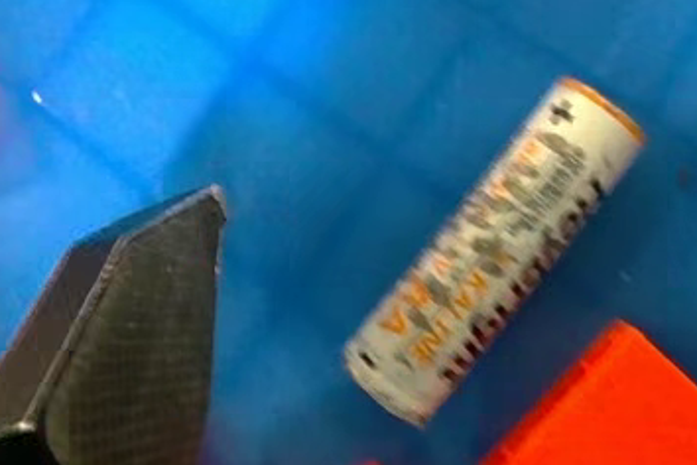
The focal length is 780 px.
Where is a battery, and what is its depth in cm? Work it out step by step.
Location: (491, 249)
Opposite edges: (374, 398), (608, 103)
Size in pixels = sqrt((608 - 374)**2 + (398 - 103)**2) = 377 px
True size ~ 5.0 cm
Distance = focal length * true size / size in pixels = 780 * 5.0 / 377 = 10.3 cm
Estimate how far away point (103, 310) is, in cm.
7.2
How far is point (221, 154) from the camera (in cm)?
12.3
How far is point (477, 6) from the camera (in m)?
0.12
